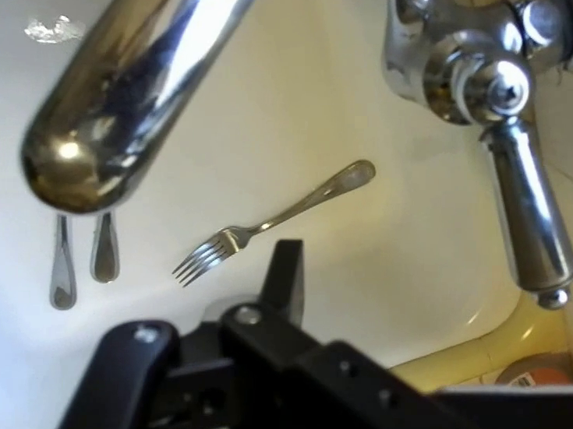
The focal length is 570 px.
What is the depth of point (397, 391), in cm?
8.7
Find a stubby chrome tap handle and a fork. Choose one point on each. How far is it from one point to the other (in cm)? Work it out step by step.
Stubby chrome tap handle: pixel (532, 216), depth ≈ 16.0 cm
Fork: pixel (311, 200), depth ≈ 55.2 cm
Offset across the image ≈ 8.6 cm
Depth offset = 55.2 - 16.0 = 39.2 cm
Distance = √(offset across the image² + depth offset²) = √(8.6² + 39.2²) = 40.1 cm
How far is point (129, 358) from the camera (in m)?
0.10
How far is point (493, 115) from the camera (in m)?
0.15
